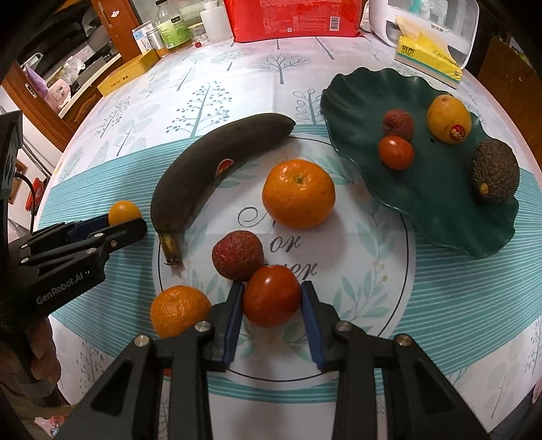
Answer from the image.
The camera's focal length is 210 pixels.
Discarding the one that sits higher in the picture, which of the small orange fruit at pixel (298, 196) or the tomato at pixel (271, 298) is kept? Answer in JSON.
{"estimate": "the tomato"}
Suppose the image were accidentally flipped left-to-right. On which side of centre would the dark green scalloped bowl at pixel (433, 191) then be, right or left? Answer in JSON.
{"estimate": "left"}
